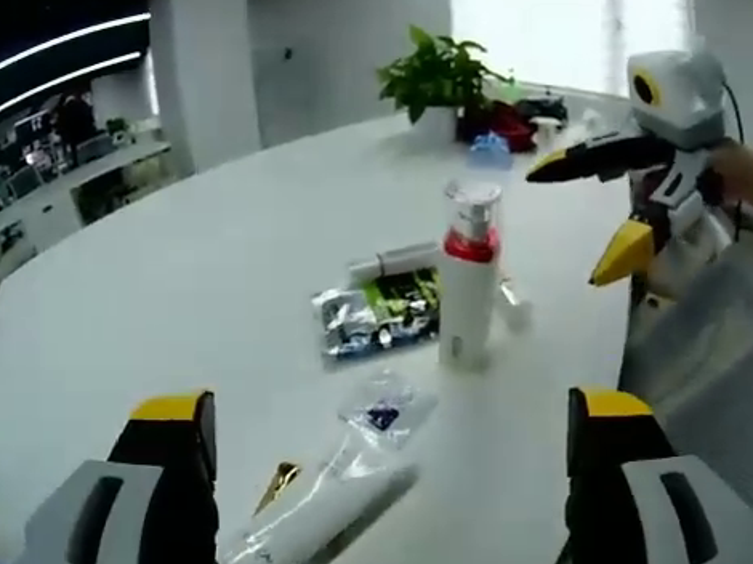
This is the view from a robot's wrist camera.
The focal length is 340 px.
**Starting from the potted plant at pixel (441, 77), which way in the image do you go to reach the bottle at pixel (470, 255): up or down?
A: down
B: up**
A

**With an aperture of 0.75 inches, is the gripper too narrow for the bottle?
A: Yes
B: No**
A

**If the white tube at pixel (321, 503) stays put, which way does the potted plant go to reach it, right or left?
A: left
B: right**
A

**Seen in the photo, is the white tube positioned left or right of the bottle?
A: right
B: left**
B

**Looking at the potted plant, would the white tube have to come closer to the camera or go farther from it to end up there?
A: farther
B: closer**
A

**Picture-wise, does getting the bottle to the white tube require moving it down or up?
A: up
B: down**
B

